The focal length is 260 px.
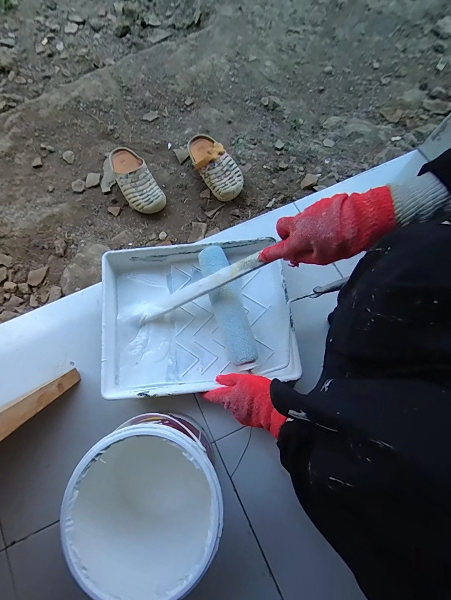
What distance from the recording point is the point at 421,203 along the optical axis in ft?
1.01

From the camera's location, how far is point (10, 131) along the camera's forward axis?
803 millimetres

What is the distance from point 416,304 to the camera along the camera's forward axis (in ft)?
0.68

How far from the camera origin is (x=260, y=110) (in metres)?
0.89

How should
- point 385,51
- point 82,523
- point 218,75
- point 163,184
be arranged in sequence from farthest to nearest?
point 385,51 → point 218,75 → point 163,184 → point 82,523

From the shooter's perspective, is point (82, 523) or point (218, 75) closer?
point (82, 523)

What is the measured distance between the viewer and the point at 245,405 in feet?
1.32

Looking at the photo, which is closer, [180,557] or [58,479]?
[180,557]

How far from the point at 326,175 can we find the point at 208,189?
1.127ft

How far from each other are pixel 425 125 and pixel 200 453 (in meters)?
1.17

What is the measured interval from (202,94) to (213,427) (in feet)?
3.32

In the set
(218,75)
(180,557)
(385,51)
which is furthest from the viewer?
(385,51)

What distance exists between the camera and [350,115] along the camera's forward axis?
0.91 metres

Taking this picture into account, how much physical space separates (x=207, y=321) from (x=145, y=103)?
82.1cm

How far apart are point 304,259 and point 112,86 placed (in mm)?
942

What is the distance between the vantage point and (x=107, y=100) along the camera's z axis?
0.85 metres

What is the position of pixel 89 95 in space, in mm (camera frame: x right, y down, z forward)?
(-449, -663, 842)

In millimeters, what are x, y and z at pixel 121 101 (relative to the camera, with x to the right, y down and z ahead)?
(-350, -656, 866)

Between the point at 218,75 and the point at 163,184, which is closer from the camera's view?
the point at 163,184

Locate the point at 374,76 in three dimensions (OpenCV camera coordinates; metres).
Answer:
(0.505, -0.765, 0.973)

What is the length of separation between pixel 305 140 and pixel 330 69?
0.33m

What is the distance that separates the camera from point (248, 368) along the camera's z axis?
1.472ft

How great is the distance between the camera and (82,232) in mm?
724
